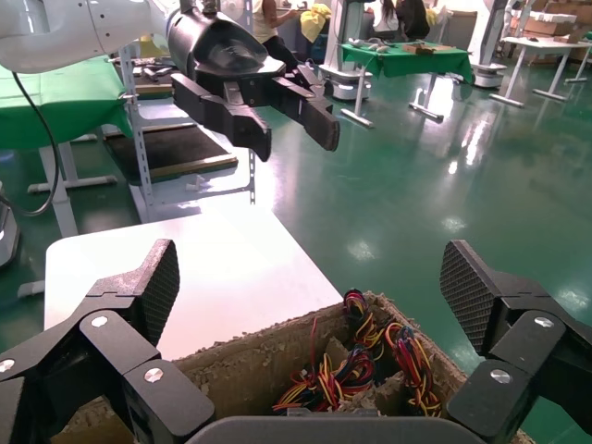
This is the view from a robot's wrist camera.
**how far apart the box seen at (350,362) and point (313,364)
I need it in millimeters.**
59mm.

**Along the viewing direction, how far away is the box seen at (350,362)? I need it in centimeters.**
41.8cm.

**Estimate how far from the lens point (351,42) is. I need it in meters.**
3.513m.

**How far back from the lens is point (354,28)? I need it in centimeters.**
371.2cm.

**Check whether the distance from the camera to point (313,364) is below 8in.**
No.

